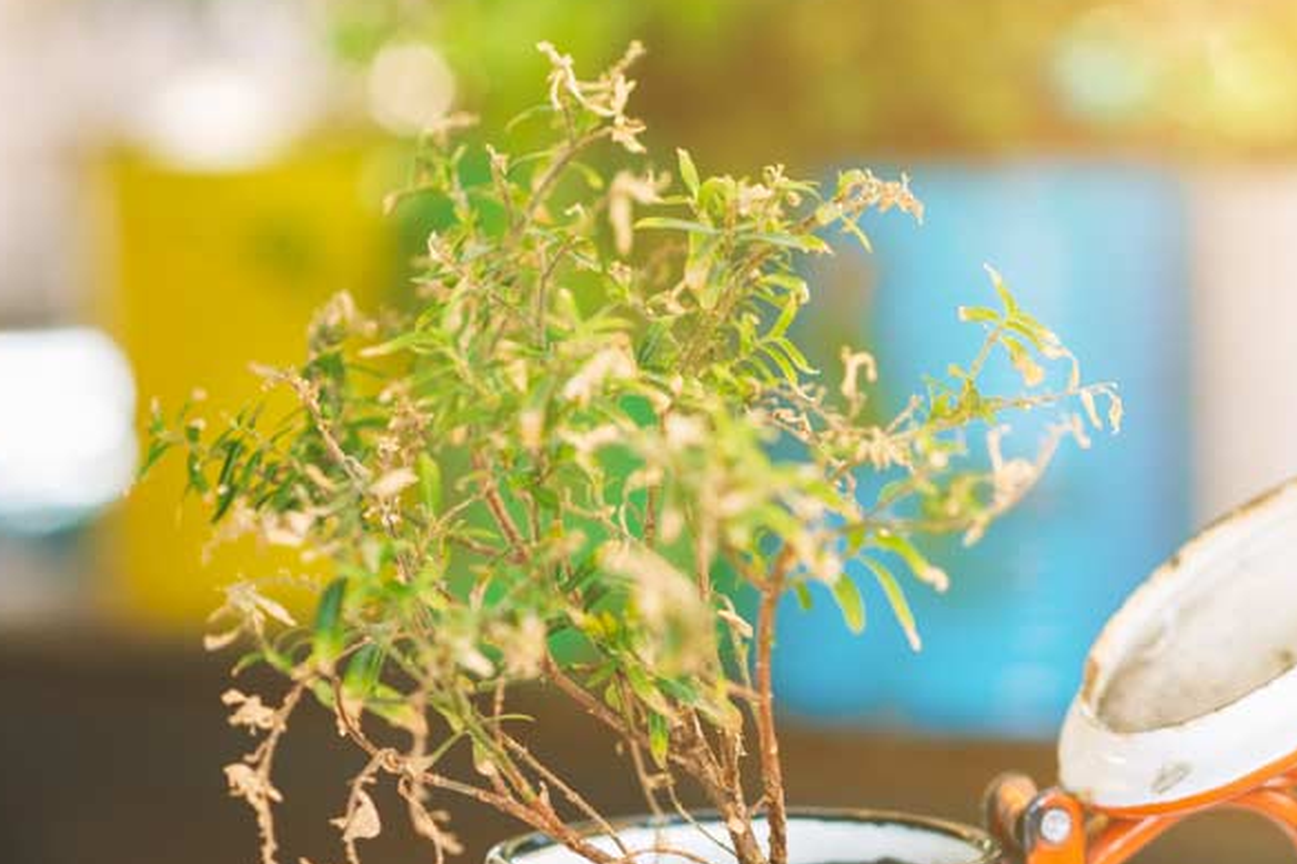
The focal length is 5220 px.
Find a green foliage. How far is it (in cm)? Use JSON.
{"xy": [600, 485], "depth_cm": 88.0}
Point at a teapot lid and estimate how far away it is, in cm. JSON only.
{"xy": [1282, 643], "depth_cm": 96.2}
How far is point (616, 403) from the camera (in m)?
0.890
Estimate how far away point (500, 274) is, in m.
0.902
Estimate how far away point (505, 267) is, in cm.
90.0
